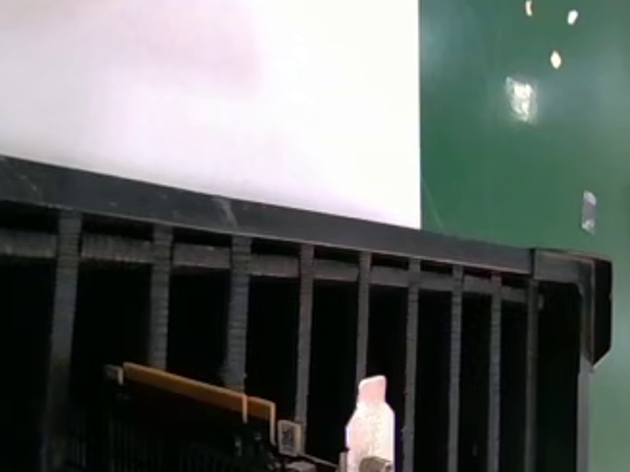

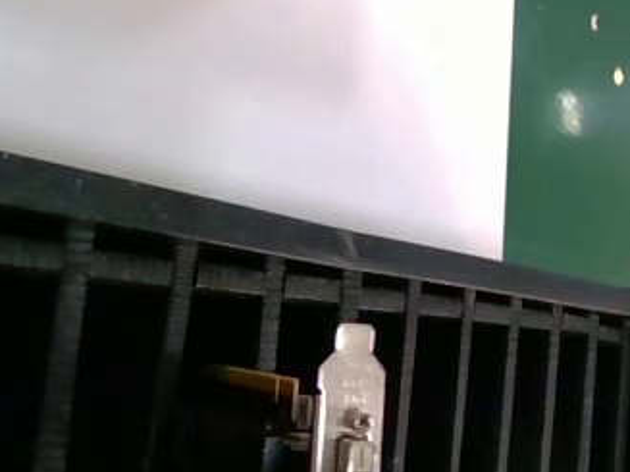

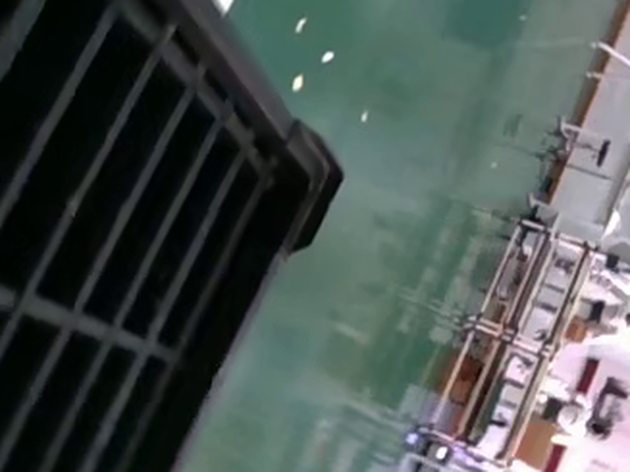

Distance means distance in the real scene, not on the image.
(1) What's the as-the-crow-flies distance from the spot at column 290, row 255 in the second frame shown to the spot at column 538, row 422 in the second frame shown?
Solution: The real-world distance between the spot at column 290, row 255 in the second frame shown and the spot at column 538, row 422 in the second frame shown is approximately 0.21 m.
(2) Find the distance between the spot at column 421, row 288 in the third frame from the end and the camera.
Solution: The spot at column 421, row 288 in the third frame from the end has a depth from the camera of 0.41 m.
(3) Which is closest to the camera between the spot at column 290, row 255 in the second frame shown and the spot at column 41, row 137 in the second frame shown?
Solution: Of the spot at column 290, row 255 in the second frame shown and the spot at column 41, row 137 in the second frame shown, the camera is closer to the spot at column 290, row 255 in the second frame shown.
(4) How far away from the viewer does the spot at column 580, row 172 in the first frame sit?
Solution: From the lens, the spot at column 580, row 172 in the first frame is about 2.32 m away.
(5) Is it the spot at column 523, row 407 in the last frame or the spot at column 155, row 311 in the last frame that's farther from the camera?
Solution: For the spot at column 523, row 407 in the last frame versus the spot at column 155, row 311 in the last frame, the deeper object is the spot at column 523, row 407 in the last frame.
